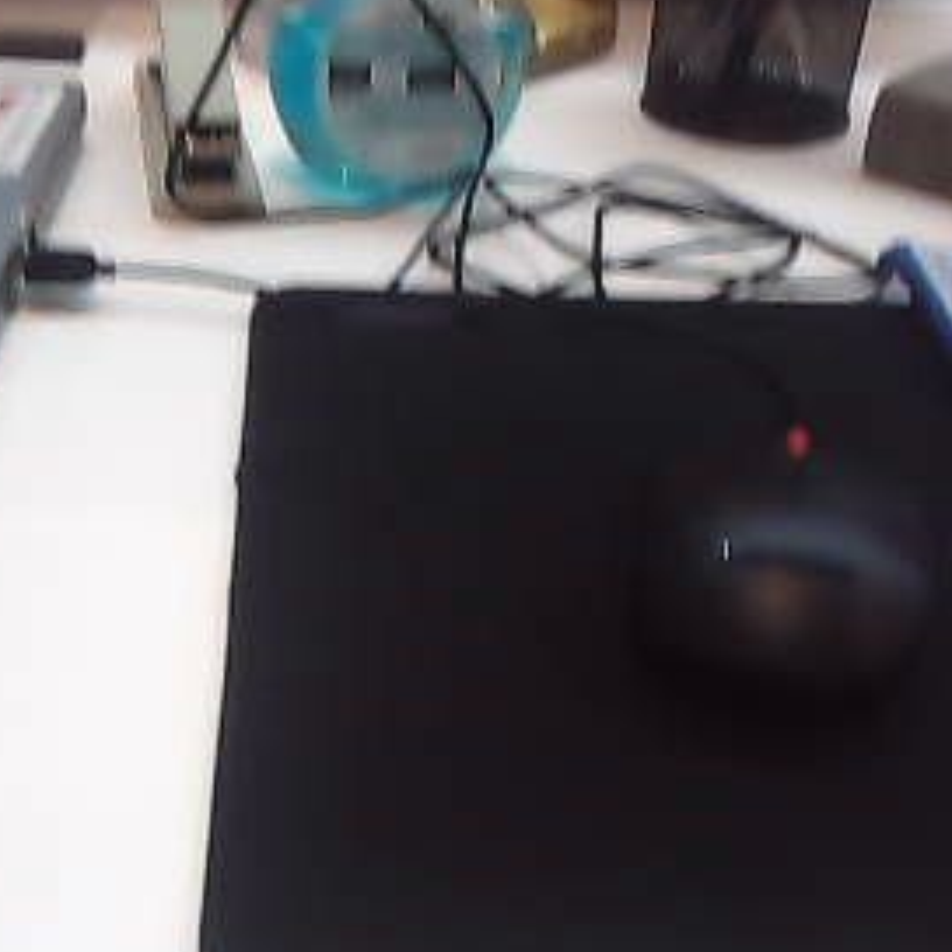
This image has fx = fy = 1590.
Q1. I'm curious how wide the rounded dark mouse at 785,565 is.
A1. 0.058 m

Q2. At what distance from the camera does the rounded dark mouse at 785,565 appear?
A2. 0.322 m

